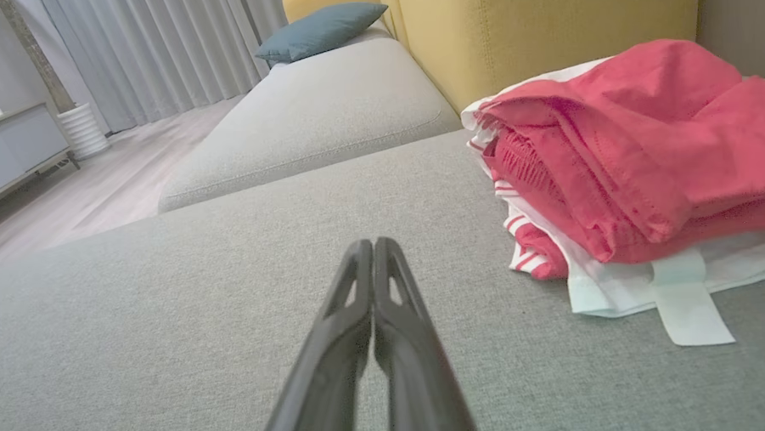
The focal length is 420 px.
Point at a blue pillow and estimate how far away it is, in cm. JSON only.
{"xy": [321, 31], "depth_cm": 167.8}
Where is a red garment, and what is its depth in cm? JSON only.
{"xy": [619, 141], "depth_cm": 18.3}
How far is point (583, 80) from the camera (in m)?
0.275
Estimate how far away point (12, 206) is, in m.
2.534
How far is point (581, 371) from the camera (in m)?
0.185
